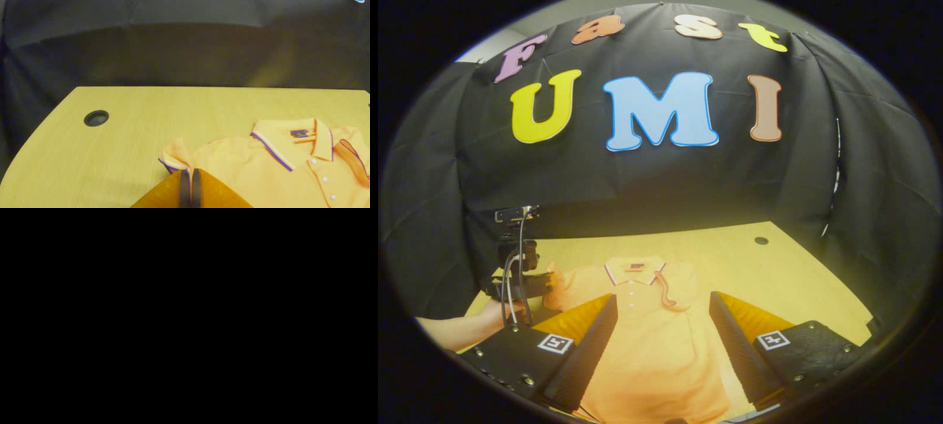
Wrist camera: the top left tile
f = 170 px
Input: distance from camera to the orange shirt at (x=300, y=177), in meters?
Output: 0.186
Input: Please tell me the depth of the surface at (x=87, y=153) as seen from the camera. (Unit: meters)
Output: 0.224
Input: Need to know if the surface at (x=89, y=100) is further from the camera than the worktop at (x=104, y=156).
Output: yes
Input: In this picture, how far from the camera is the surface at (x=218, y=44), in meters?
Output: 0.366
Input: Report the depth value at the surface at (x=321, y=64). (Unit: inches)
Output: 14.5
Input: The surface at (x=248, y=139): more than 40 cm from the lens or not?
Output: no
